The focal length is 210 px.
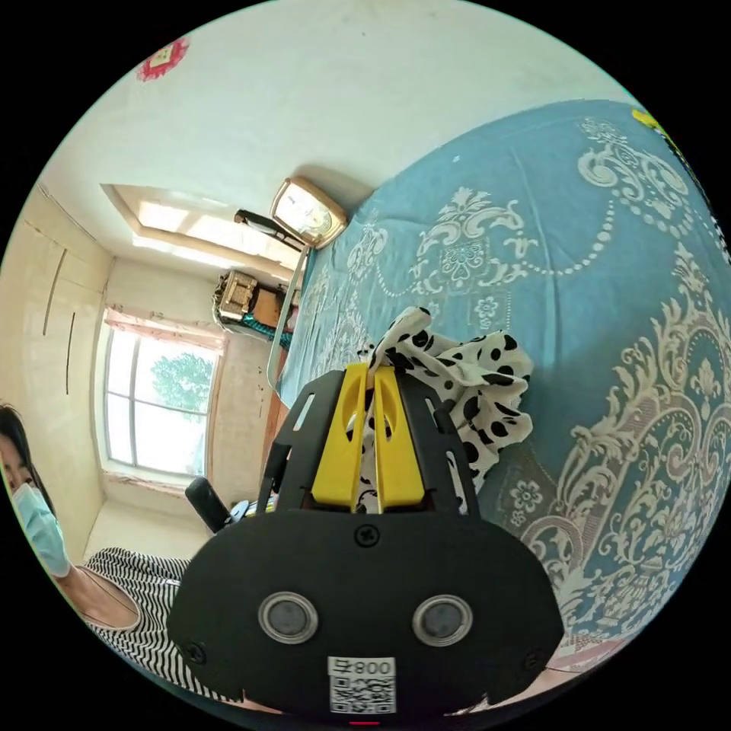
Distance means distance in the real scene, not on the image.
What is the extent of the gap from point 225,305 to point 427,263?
3.268 metres

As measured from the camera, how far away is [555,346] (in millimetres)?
267

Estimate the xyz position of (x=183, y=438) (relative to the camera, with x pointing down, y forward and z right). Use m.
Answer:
(1.412, 3.426, -3.976)

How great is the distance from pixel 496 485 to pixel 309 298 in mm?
1486

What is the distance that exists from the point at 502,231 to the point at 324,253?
52.79 inches

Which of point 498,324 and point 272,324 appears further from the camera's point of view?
point 272,324

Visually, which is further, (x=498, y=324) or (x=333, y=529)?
(x=498, y=324)

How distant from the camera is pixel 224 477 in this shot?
3722mm

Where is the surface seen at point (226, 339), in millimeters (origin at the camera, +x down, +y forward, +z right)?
(-650, 3629, -2782)

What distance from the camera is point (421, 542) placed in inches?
1.73

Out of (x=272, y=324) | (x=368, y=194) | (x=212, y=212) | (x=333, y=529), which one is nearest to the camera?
(x=333, y=529)

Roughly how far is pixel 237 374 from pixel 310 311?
134.77 inches

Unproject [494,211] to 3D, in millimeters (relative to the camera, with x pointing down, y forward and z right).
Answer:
(-405, 385, 317)

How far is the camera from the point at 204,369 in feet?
11.757

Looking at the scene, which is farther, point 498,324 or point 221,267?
point 221,267

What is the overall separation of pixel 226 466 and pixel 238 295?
3.507 metres

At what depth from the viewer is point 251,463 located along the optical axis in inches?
160.06

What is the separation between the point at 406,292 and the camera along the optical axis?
617mm

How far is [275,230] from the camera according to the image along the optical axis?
1.545 m

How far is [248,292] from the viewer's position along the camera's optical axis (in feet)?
9.470

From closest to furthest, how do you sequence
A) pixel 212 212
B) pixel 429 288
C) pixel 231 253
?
pixel 429 288, pixel 212 212, pixel 231 253

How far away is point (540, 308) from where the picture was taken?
29.9cm

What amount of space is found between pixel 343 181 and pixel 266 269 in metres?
2.193
